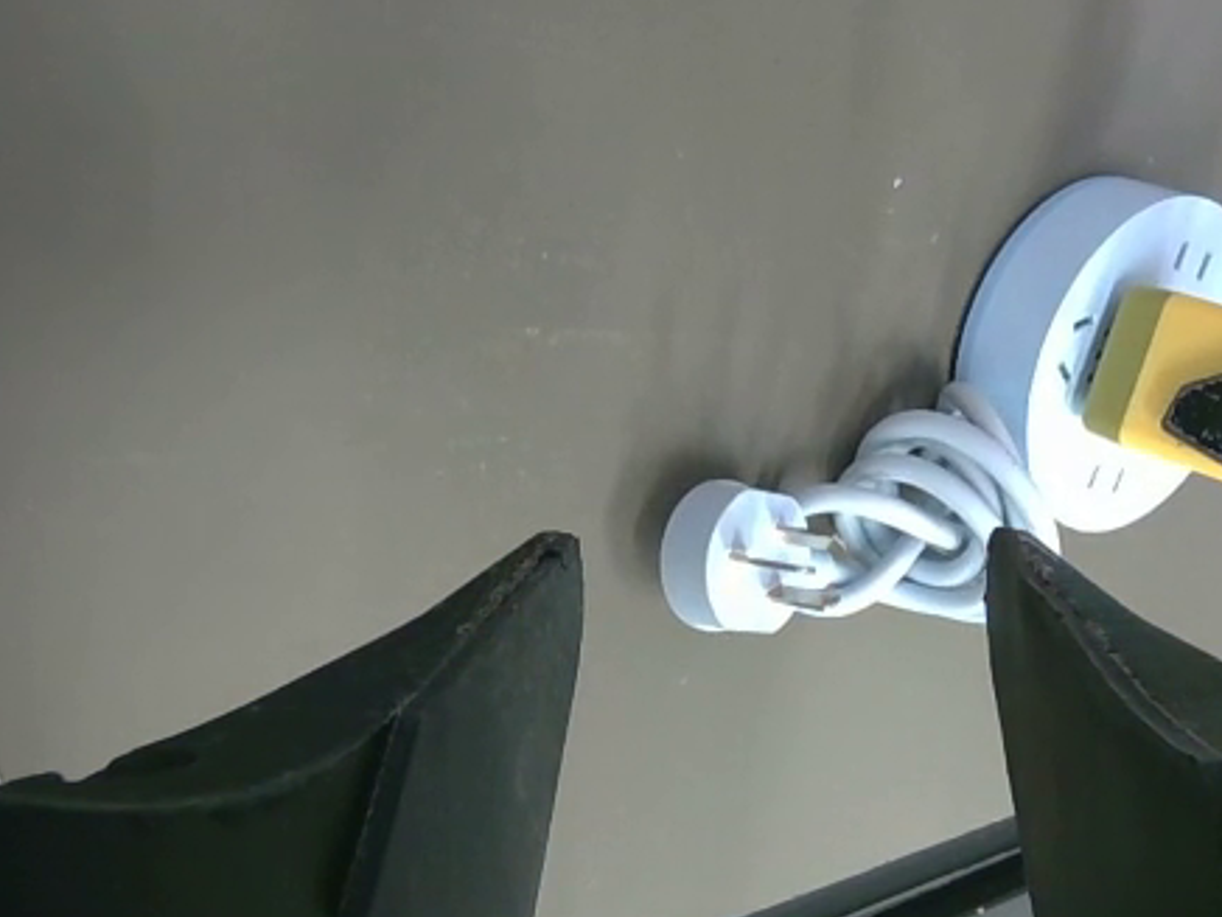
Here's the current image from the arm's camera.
How far should the jaws open to grab the plug at pixel (744, 562)?
Options: 2 cm | 4 cm
=> 4 cm
Estimate depth: the plug at pixel (744, 562).
Options: 5 cm | 25 cm | 12 cm
=> 25 cm
